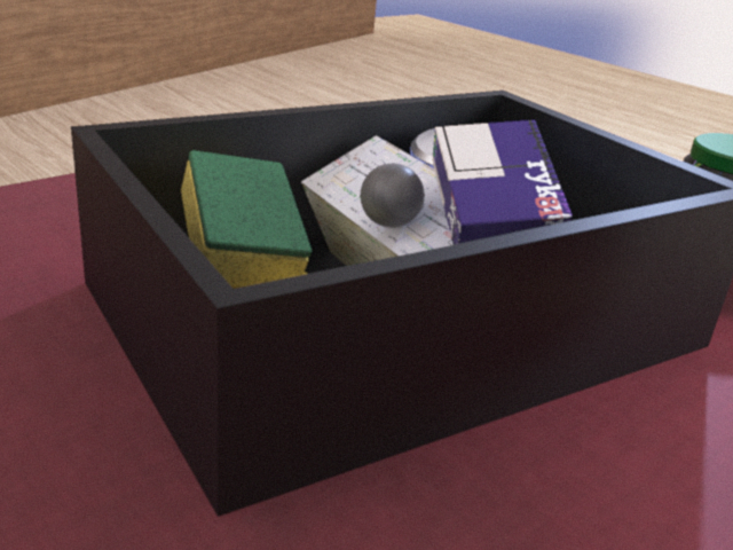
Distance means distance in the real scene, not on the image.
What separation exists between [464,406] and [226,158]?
0.236m

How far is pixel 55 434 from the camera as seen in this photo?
425 millimetres

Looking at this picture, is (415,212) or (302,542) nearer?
(302,542)

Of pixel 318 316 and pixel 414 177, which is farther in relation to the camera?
pixel 414 177

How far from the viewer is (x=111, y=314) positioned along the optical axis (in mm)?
512

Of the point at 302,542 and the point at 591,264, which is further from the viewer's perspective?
the point at 591,264

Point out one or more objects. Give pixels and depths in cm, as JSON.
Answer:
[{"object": "ball", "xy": [392, 195], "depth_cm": 49.5}, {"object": "sponge", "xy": [244, 218], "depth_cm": 49.0}, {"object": "box", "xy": [496, 180], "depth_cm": 47.9}]

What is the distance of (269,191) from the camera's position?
0.524 meters

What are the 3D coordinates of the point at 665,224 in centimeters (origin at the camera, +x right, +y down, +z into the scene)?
(18.1, -3.1, 47.5)

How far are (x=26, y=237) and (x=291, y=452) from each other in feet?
1.180

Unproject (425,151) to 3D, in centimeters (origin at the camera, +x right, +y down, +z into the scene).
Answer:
(4.5, -9.4, 59.8)

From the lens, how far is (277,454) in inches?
15.20

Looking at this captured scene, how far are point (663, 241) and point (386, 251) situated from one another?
0.173 m

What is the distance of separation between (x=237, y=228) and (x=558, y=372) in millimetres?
218

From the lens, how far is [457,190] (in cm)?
47.3

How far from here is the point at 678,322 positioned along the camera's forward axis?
0.535 meters

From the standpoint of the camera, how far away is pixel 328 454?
0.406m

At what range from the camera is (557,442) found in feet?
1.506
